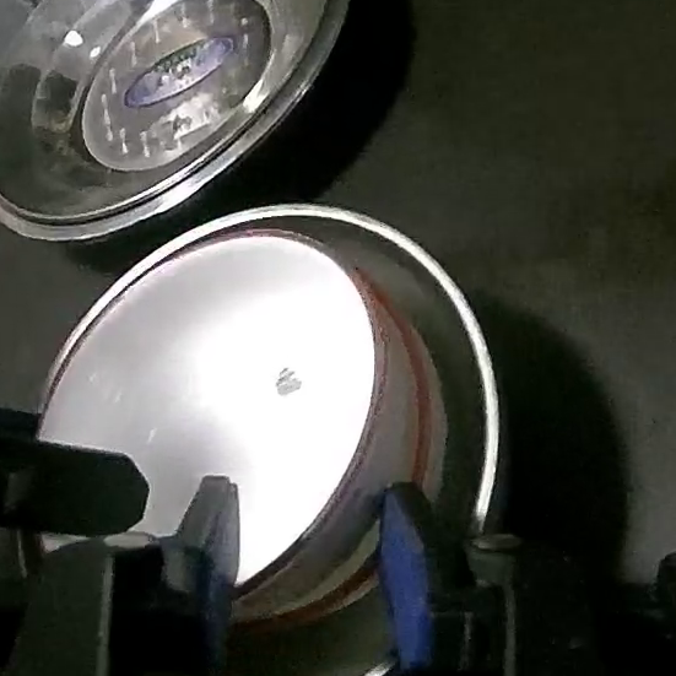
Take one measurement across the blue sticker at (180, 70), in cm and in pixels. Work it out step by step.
True size ~ 5.2 cm
Opposite edges: (124, 104), (234, 38)
Size in pixels = sqrt((234 - 124)**2 + (104 - 38)**2) = 128 px
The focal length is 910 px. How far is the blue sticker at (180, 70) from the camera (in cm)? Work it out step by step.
Depth = focal length * true size / size in pixels = 910 * 5.2 / 128 = 37.0 cm
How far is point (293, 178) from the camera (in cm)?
30.5
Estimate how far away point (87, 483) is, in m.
0.179
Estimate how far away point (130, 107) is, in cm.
35.2
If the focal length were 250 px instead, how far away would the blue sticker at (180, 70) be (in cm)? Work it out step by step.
Depth = focal length * true size / size in pixels = 250 * 5.2 / 128 = 10.2 cm
